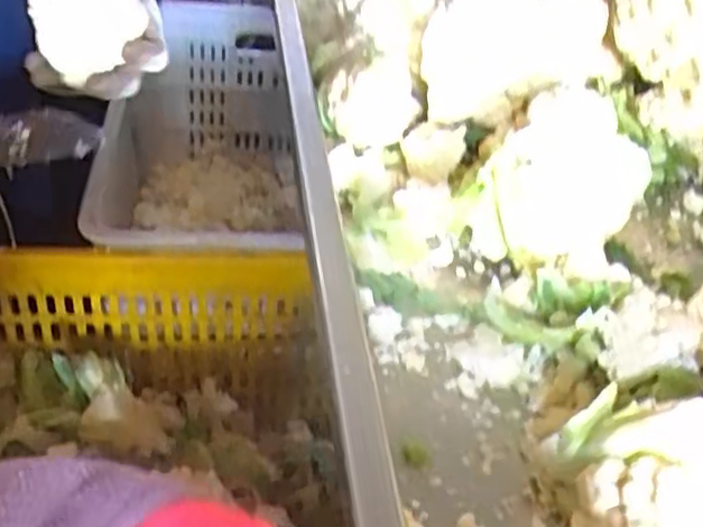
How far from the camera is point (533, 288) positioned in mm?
486

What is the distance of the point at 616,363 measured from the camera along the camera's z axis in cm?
43.5

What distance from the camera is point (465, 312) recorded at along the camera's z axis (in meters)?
0.49

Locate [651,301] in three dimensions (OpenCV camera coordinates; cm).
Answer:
(17.0, 2.1, 46.0)

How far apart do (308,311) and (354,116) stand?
0.813 feet

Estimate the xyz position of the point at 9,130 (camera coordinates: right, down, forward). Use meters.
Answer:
(-0.220, -0.086, 0.514)

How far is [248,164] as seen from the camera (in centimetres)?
126.6

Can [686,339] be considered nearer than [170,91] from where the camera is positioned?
Yes

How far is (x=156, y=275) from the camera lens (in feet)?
2.40

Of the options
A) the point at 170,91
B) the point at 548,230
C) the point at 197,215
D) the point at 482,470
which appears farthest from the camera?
the point at 170,91

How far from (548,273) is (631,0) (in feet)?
0.78

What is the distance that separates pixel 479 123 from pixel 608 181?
0.11 meters

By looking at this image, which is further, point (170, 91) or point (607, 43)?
point (170, 91)

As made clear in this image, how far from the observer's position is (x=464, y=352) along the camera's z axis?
46.0 centimetres

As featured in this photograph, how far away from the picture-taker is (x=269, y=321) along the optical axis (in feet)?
2.53

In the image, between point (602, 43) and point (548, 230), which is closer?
point (548, 230)

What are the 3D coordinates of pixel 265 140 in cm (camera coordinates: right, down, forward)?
(-13.2, -18.7, 122.7)

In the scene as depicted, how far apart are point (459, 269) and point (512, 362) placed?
100 mm

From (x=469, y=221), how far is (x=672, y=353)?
15.0 cm

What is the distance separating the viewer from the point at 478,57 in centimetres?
59.1

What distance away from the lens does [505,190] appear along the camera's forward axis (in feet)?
1.68

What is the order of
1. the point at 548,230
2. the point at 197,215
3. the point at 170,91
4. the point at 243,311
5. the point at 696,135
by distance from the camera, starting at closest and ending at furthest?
1. the point at 548,230
2. the point at 696,135
3. the point at 243,311
4. the point at 197,215
5. the point at 170,91
